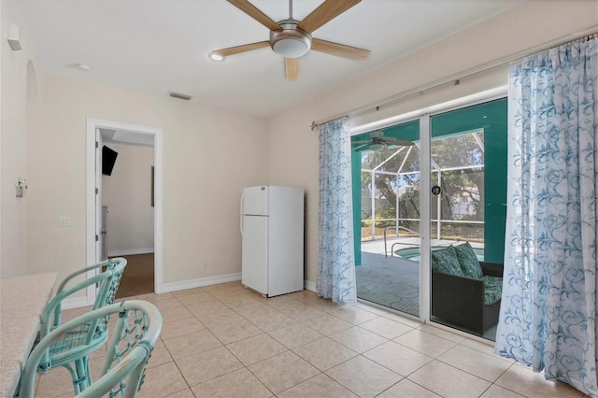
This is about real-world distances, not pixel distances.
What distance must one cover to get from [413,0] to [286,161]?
2.91 m

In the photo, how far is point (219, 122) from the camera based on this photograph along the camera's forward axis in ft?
15.3

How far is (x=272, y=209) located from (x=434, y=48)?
253cm

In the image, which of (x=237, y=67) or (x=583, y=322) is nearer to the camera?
(x=583, y=322)

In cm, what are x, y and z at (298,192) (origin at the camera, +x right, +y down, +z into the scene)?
(-1, -9, 418)

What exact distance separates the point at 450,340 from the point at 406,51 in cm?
277

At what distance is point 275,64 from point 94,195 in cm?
275

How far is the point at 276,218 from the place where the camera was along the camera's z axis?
13.0 ft

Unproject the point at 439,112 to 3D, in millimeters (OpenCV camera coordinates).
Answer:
(1373, -844, 2867)

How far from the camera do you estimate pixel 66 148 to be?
138 inches

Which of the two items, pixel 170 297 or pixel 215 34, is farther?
pixel 170 297

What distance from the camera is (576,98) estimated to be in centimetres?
192

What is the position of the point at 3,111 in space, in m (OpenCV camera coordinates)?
(-1.83, -0.54, 1.81)

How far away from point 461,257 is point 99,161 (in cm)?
440

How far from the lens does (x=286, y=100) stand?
432 cm

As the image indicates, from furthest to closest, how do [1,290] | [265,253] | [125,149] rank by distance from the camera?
[125,149], [265,253], [1,290]

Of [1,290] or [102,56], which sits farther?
[102,56]

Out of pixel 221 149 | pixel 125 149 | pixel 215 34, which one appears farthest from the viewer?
pixel 125 149

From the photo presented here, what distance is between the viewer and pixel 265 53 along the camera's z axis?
9.64ft

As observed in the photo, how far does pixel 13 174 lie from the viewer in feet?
7.14

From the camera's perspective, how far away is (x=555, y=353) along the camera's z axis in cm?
195

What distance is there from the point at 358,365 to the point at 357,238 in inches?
68.0

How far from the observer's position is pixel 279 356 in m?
2.40
